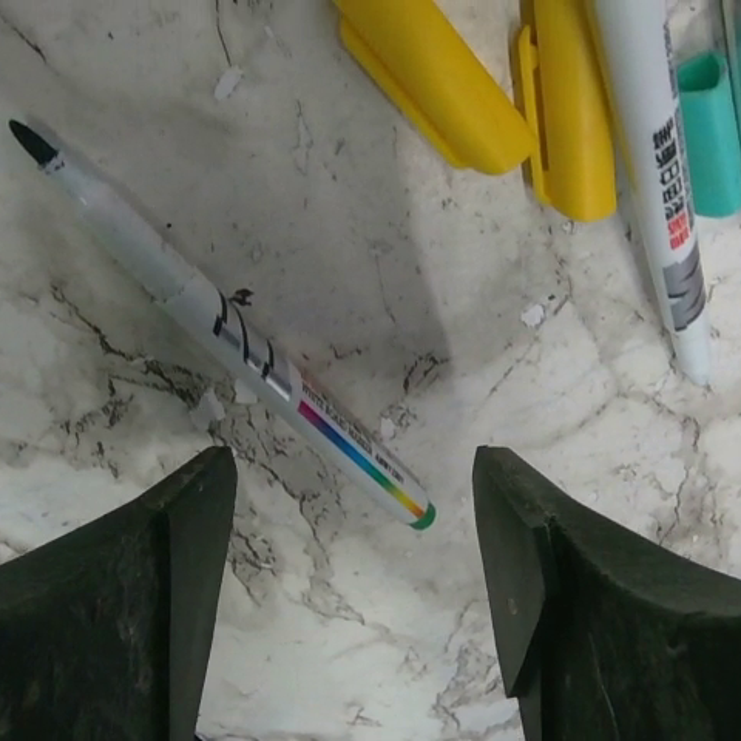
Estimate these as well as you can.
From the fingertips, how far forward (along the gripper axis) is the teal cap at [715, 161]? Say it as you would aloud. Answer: Three centimetres
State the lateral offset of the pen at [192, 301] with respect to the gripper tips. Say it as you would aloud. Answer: Left: three centimetres
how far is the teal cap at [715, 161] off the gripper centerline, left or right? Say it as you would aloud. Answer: Right: seven centimetres
